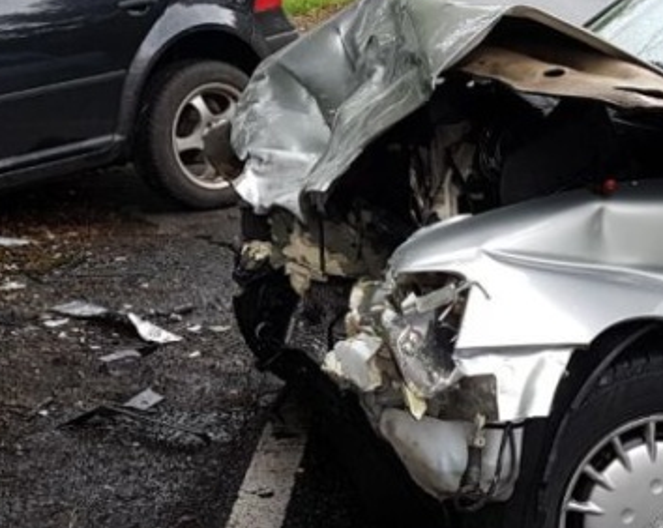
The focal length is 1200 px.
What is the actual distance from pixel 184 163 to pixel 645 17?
3135 millimetres

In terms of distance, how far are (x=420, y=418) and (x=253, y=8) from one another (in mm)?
4415

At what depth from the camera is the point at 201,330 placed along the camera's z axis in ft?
16.1

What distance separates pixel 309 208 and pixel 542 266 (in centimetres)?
79

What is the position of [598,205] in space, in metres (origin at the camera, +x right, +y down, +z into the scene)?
(0.57, -0.13, 2.56)

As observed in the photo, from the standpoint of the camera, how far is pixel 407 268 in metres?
2.57

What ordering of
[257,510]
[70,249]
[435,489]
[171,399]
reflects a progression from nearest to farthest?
[435,489]
[257,510]
[171,399]
[70,249]

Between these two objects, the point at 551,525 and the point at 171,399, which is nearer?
the point at 551,525

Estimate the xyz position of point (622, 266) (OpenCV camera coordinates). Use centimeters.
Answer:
(62, 1, 254)

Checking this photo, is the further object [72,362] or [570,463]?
[72,362]

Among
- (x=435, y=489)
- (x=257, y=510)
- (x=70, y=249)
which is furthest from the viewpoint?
(x=70, y=249)

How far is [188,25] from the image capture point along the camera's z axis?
6.17m

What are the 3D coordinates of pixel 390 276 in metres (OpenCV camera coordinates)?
(0.13, 0.03, 2.64)

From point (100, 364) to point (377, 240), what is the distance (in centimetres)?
184

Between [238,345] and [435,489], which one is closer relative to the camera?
[435,489]

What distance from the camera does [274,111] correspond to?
3670 millimetres

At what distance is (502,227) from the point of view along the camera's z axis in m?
2.58

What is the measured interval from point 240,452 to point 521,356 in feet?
5.53

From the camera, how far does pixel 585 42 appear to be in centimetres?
259

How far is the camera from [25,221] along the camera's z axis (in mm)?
6352

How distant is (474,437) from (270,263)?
1.24m

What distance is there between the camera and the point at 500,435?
2421 mm

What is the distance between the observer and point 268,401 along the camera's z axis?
14.0ft
